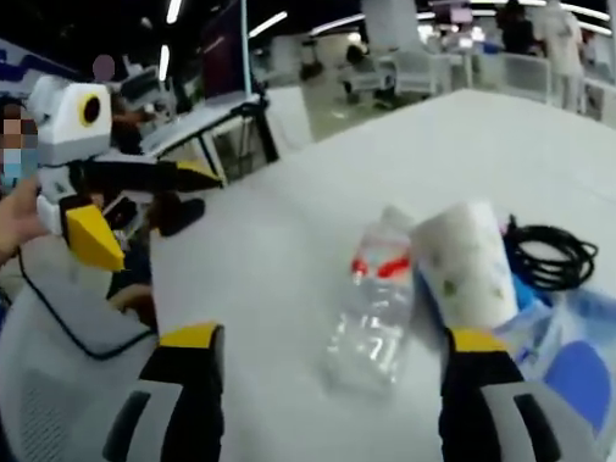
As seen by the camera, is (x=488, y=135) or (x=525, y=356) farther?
(x=488, y=135)

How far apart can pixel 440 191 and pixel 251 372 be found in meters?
0.315

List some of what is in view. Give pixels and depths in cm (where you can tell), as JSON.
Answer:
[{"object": "coiled black cable", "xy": [553, 255]}, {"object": "clear plastic bottle", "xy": [375, 311]}, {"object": "blue pouch", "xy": [584, 348]}, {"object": "white paper cup", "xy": [464, 263], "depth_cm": 13.9}]

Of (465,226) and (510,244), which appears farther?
(510,244)

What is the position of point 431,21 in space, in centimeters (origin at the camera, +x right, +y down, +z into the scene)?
(231.4, -407.1, 335.6)

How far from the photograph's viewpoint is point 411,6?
3.292 metres

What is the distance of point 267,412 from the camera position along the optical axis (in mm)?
162

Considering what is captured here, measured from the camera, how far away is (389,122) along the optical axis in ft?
1.964

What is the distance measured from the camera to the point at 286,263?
0.291 m

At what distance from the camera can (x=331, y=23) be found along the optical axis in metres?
4.047

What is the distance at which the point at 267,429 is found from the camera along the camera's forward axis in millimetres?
150

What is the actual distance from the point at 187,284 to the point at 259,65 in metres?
5.766

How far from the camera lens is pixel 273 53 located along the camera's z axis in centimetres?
453.8

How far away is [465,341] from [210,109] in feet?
2.159

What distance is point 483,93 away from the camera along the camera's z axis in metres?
0.736

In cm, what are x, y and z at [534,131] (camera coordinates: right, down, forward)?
(53.4, -23.1, 40.2)

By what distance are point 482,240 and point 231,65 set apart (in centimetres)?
57.0

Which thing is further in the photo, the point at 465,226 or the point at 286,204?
the point at 286,204
